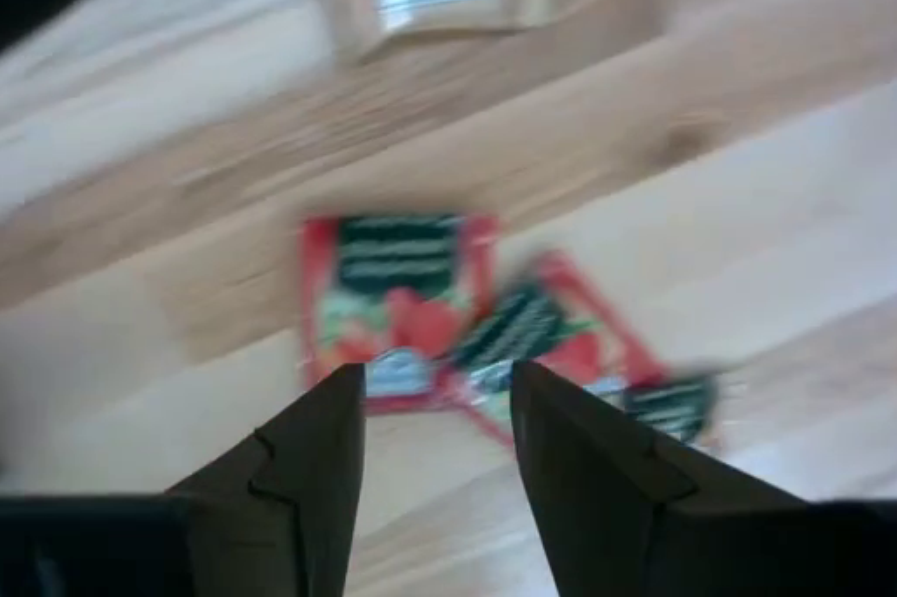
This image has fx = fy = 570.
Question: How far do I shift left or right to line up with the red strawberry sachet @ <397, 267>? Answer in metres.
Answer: left by 0.008

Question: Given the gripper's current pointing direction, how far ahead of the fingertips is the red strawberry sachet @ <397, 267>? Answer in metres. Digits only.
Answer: 0.090

